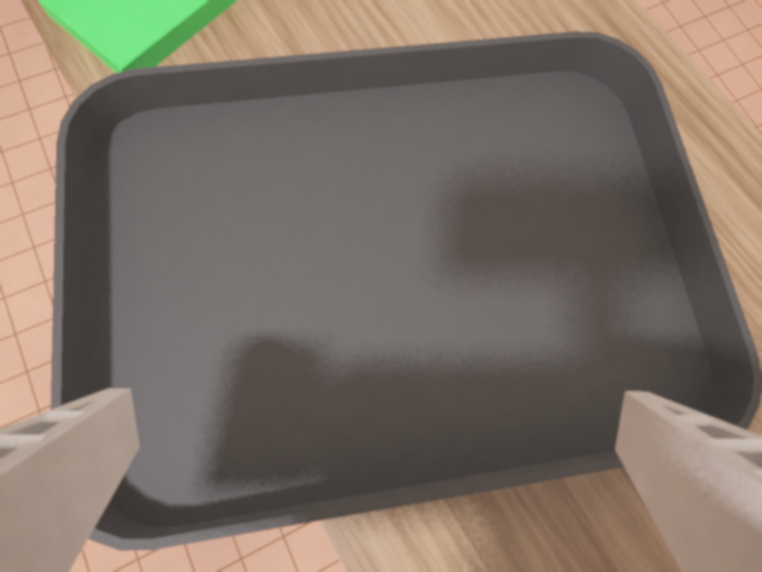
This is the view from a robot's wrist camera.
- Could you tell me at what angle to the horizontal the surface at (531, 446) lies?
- around 0°
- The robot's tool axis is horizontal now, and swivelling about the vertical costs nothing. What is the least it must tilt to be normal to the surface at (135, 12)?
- around 90°
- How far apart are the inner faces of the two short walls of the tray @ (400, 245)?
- around 8 in
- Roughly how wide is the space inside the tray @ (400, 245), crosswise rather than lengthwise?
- around 6 in
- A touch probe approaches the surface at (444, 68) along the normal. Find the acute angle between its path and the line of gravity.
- around 90°
